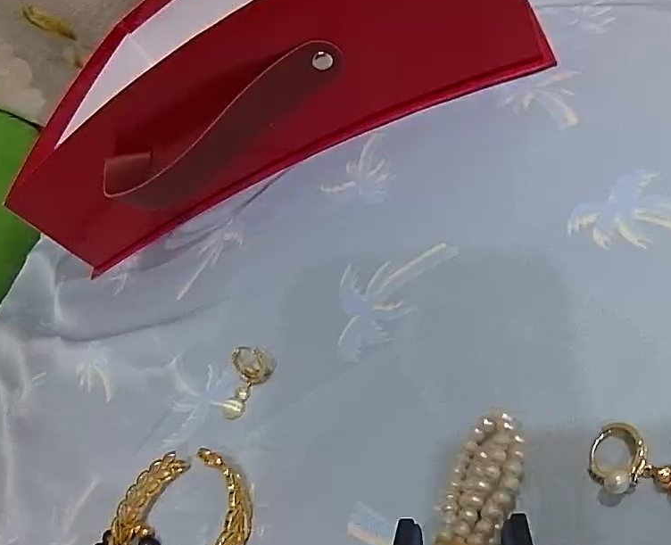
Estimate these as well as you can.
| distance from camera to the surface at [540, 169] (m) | 0.195 |
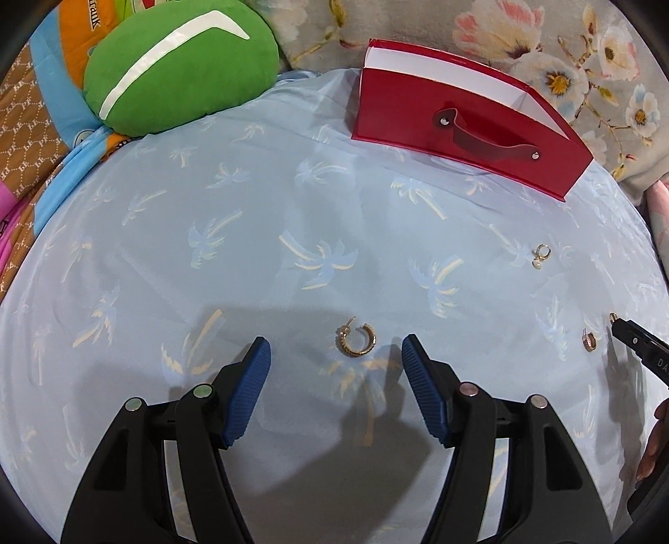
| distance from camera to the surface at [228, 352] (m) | 0.121 |
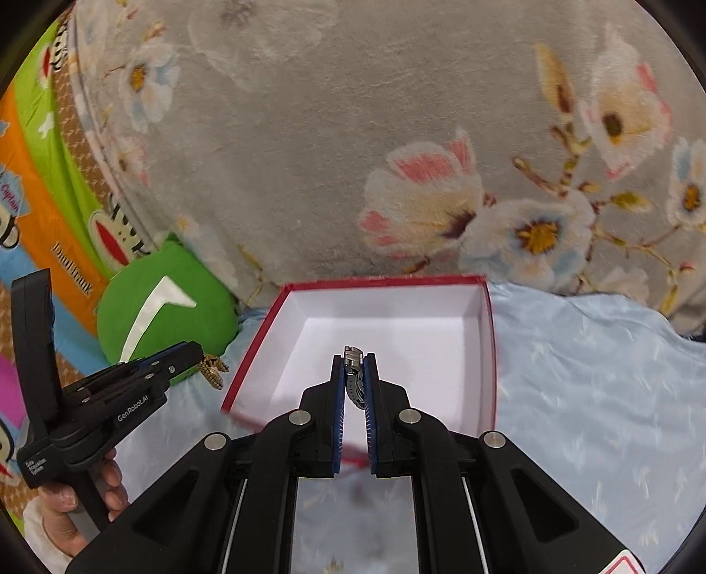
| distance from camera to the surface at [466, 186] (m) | 0.295 |
